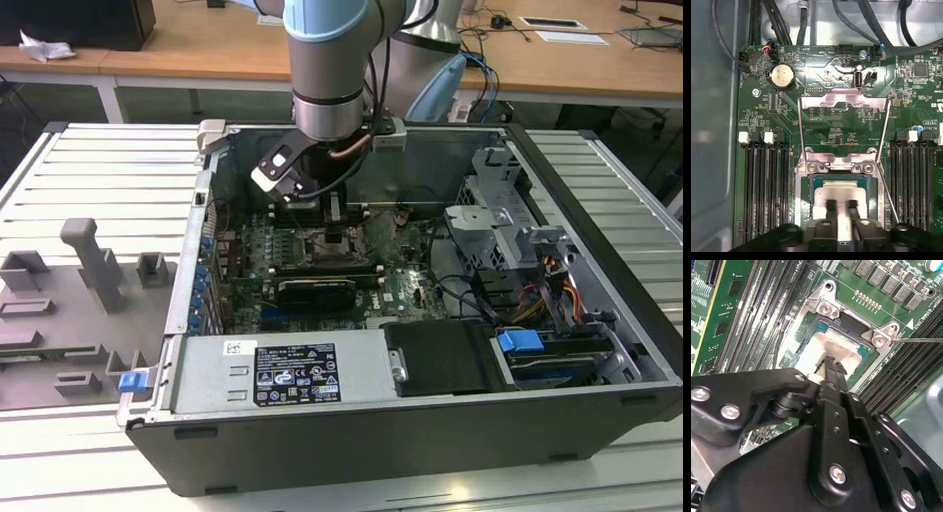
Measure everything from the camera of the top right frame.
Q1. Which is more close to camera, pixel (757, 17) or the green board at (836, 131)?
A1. The green board at (836, 131).

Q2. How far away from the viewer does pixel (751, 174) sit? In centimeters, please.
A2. 18.0 centimeters.

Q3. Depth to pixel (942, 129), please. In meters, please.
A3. 0.175 meters.

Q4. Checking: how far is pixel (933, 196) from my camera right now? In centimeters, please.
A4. 16.4 centimeters.

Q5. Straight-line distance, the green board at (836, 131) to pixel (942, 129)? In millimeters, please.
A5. 93 millimeters.

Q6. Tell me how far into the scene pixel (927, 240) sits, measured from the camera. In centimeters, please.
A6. 8.9 centimeters.

